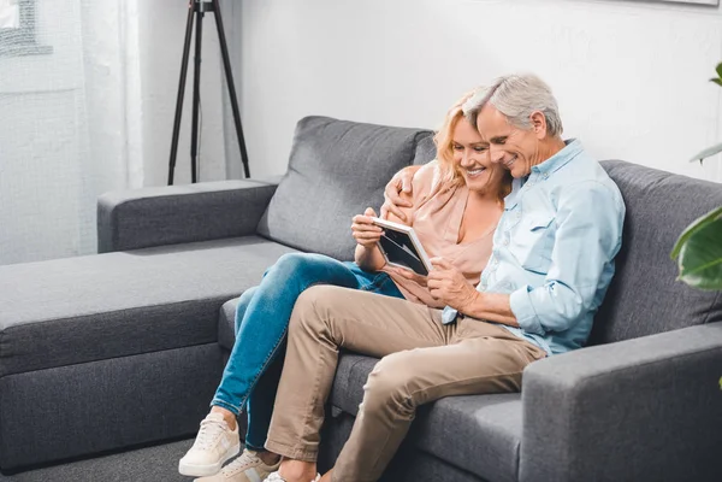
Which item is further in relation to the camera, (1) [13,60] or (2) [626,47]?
(1) [13,60]

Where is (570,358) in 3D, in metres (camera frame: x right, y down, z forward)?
(0.41, 0.23, 2.24)

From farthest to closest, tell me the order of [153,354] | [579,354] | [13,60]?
[13,60], [153,354], [579,354]

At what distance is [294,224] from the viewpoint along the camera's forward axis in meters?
3.85

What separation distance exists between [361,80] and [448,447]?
81.0 inches

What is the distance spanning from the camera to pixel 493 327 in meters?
2.65

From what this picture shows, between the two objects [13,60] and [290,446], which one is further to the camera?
[13,60]

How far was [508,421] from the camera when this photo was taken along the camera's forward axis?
7.63ft

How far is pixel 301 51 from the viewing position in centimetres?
454

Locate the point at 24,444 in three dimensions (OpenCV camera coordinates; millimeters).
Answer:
(-899, 542, 3057)

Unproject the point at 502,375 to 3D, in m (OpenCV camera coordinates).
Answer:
(0.31, 0.30, 2.52)

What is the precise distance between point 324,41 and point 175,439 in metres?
1.75

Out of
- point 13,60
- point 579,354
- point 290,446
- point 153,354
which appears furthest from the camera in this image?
point 13,60

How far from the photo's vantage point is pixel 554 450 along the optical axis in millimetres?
2176

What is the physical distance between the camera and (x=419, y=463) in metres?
2.54

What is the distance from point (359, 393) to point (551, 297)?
0.51 meters

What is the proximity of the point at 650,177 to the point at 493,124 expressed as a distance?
0.39 meters

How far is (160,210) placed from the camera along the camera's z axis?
387 centimetres

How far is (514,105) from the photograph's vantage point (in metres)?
2.67

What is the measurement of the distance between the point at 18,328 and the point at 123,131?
5.91ft

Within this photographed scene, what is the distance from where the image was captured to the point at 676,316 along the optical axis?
248cm

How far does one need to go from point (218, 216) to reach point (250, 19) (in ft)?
3.97

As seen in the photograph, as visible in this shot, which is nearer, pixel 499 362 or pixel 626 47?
pixel 499 362
